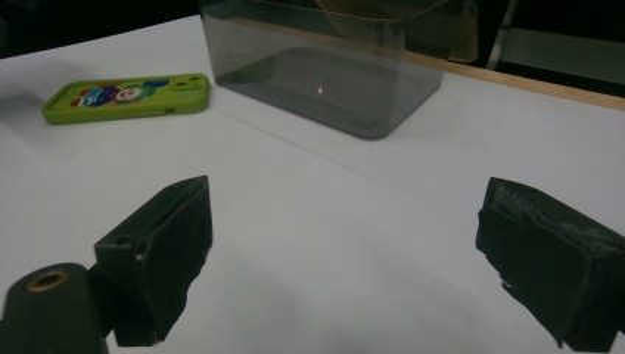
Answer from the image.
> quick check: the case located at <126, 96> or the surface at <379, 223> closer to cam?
The surface at <379, 223>
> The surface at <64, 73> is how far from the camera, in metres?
Approx. 0.407 metres
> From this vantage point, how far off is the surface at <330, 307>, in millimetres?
Approx. 163 millimetres
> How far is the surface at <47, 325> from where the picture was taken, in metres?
Approx. 0.049 metres
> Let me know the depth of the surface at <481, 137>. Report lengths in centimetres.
Approx. 28.6 centimetres
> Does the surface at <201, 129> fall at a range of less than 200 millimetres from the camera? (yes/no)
No
